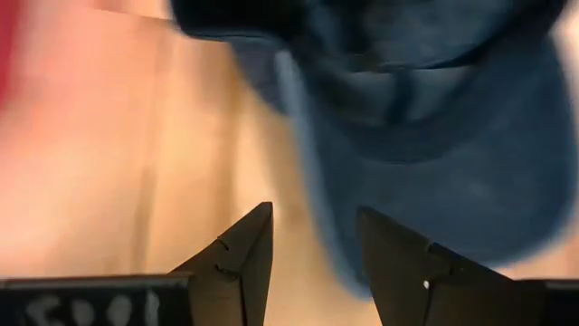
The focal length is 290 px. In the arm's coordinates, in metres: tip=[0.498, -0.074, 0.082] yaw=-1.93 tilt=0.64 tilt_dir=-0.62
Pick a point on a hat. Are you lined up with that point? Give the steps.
Hat: at (417, 87)
Spot straight below the gripper: (291, 226)
Offset right in the picture ≈ 0.079 m
Offset up in the picture ≈ 0.086 m
Picture right, in the arm's axes = (cos(yaw), sin(yaw)) = (cos(-1.93), sin(-1.93)) = (-0.352, -0.936)
Picture up, in the arm's axes = (-sin(yaw), cos(yaw)) = (0.936, -0.352)
Move = offset right × picture right + offset up × picture up = 0.079 × (-0.352, -0.936) + 0.086 × (0.936, -0.352) = (0.053, -0.104) m
Target = tip + move = (0.498, -0.074) + (0.053, -0.104) = (0.551, -0.178) m
Length of the move = √(0.053² + (-0.104)²) = 0.117 m
Lined up (within 0.02 m)? 0.117 ≥ 0.02, so no
